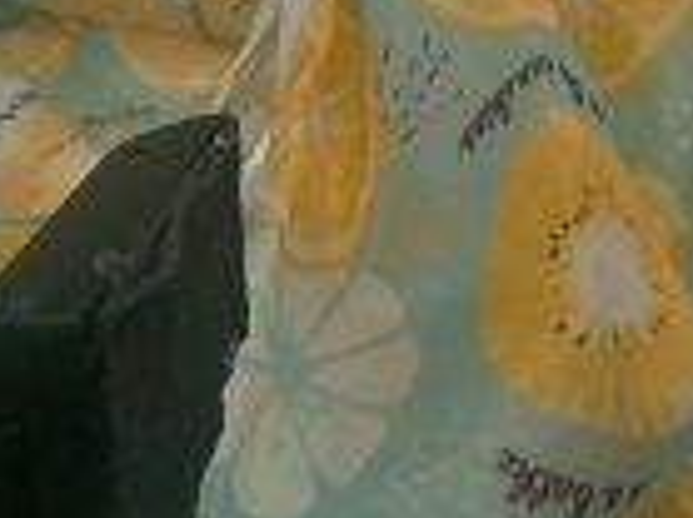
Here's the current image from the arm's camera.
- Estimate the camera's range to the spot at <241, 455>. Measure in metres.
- Roughly 0.159 metres.
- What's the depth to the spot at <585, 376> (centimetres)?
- The depth is 14.6 centimetres.
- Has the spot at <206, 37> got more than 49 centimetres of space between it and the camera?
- nope
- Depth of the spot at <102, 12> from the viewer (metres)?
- Somewhere near 0.279 metres.
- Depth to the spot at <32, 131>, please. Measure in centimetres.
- About 26.5 centimetres from the camera.
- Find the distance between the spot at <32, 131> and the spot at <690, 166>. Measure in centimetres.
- The distance is about 15.8 centimetres.
